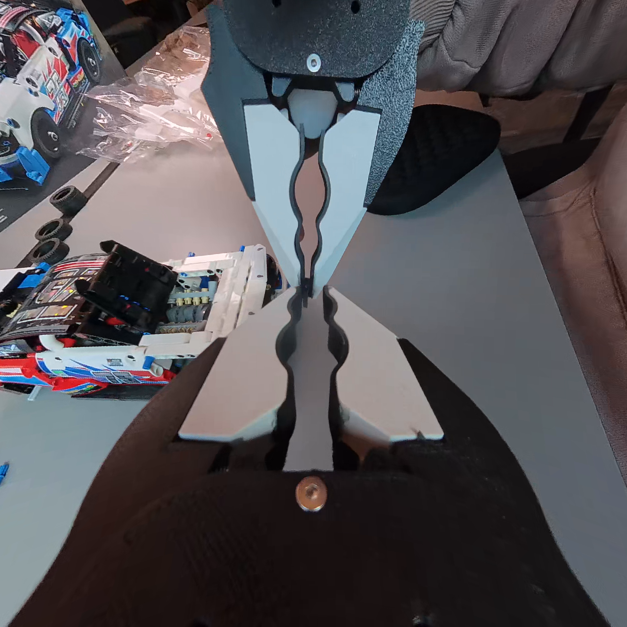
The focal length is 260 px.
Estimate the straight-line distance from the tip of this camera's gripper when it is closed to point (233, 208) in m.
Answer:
0.238

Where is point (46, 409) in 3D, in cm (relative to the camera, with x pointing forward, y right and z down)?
(22.9, -23.2, 8.4)

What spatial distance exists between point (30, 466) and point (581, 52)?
0.549 metres

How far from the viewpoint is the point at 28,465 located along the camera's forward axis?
0.204m

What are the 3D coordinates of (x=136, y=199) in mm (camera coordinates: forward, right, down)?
(395, -266, -172)

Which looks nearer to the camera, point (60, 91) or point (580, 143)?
point (580, 143)

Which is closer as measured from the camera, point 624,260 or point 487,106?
point 624,260

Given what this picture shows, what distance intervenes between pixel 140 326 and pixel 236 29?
6.66 inches

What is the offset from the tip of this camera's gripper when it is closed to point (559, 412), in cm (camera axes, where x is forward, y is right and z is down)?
(0.1, 14.4, 7.2)

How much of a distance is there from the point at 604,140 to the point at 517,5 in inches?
4.98

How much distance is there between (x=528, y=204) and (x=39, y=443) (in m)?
0.497

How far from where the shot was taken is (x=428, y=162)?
26.5 centimetres

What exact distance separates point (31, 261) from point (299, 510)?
510mm

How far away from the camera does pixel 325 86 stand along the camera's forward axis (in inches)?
4.87

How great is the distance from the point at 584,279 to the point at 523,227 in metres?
0.063

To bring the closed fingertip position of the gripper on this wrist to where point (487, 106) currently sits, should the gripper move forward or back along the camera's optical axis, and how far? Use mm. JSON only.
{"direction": "forward", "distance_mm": 198}

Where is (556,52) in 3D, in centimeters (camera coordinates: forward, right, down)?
(22.1, 20.4, -21.9)

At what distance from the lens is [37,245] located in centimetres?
37.5

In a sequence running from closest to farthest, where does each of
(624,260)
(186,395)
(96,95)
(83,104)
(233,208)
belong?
(186,395) → (624,260) → (233,208) → (96,95) → (83,104)

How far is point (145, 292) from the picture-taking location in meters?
0.188

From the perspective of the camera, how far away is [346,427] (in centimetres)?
7.1

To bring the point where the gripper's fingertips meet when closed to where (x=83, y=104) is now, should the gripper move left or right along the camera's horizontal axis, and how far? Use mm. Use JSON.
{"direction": "left", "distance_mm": 409}

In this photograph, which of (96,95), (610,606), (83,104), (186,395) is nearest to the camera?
(186,395)

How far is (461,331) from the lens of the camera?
191 millimetres

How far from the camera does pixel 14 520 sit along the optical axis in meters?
0.185

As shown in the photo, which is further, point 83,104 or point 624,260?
point 83,104

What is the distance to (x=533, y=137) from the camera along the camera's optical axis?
4.012 ft
